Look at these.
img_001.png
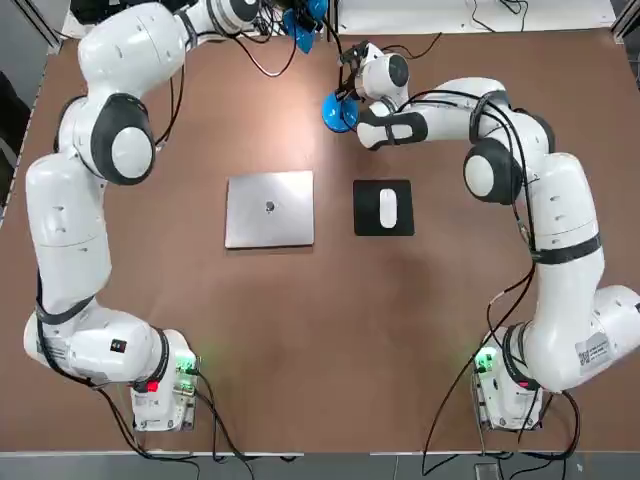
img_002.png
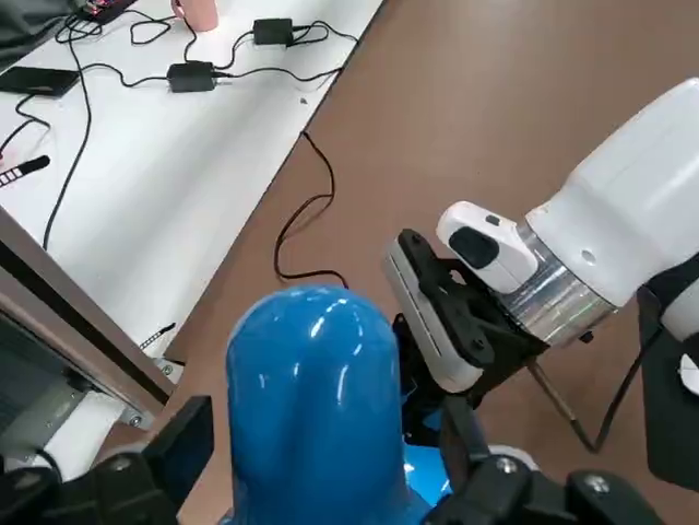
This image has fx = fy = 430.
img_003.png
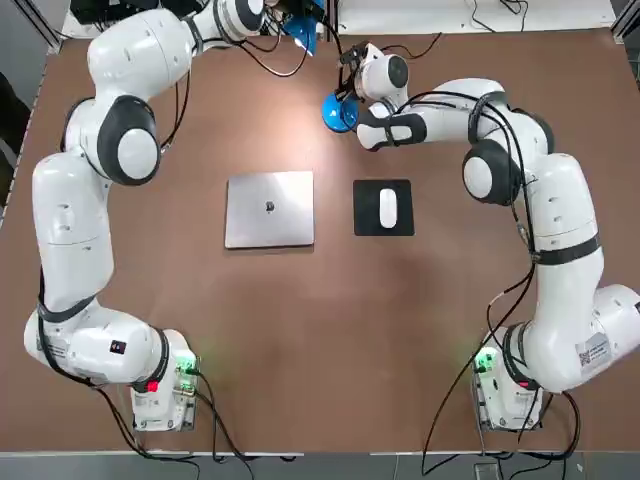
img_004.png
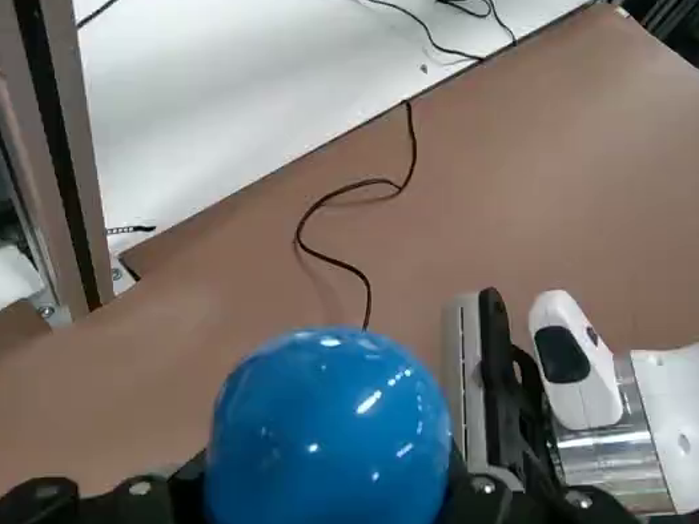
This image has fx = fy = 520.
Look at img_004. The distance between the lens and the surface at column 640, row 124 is 875 millimetres.
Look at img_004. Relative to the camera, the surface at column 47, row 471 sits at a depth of 372 millimetres.
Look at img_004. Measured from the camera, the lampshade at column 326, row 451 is 100 millimetres away.
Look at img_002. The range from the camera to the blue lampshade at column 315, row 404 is 119 millimetres.
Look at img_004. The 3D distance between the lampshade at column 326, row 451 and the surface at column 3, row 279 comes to 443 millimetres.
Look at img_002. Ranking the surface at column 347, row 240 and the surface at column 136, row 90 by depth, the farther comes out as the surface at column 136, row 90.
